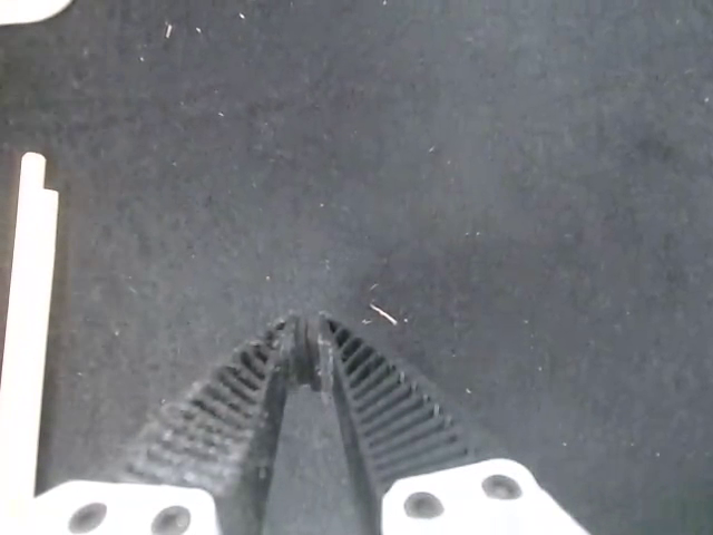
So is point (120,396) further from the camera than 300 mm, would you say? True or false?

false

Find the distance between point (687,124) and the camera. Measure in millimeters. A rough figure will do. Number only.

146

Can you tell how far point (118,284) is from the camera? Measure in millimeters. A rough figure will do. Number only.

150

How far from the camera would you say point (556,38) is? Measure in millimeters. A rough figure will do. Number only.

148

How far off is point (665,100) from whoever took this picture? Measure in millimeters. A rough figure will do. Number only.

146

